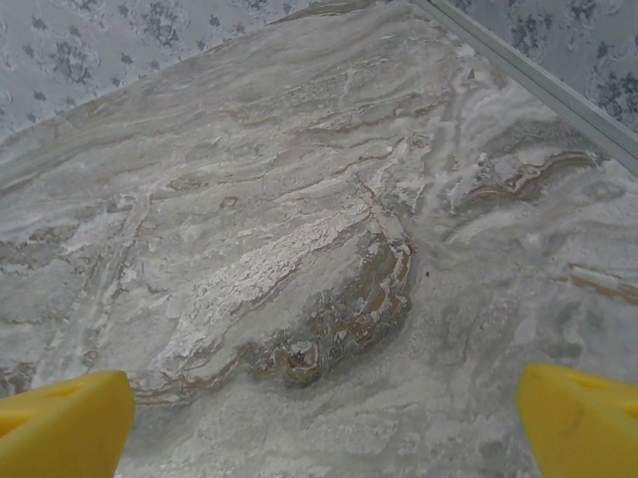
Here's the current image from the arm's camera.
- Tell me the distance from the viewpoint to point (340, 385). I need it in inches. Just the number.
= 7.5
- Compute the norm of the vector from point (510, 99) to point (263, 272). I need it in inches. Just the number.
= 8.3
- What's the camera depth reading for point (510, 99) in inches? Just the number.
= 10.7
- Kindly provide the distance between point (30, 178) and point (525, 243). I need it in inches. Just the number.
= 17.5
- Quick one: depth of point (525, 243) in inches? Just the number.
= 8.2
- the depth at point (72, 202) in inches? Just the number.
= 13.6
